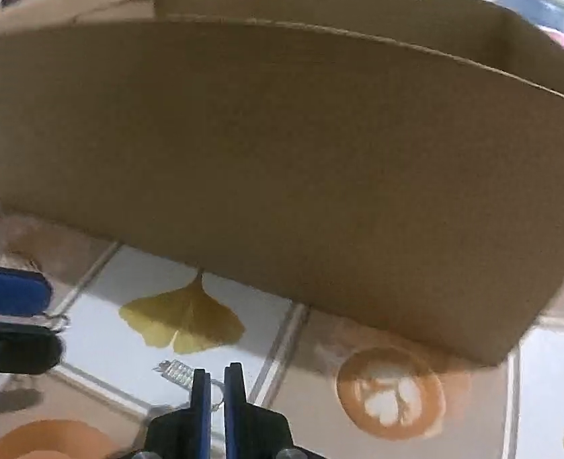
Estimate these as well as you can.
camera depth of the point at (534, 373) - 5.7 inches
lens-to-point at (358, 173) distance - 4.8 inches
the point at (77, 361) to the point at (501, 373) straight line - 6.9 inches
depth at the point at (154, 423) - 3.5 inches
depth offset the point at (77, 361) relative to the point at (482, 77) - 2.1 inches
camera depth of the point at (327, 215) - 5.4 inches
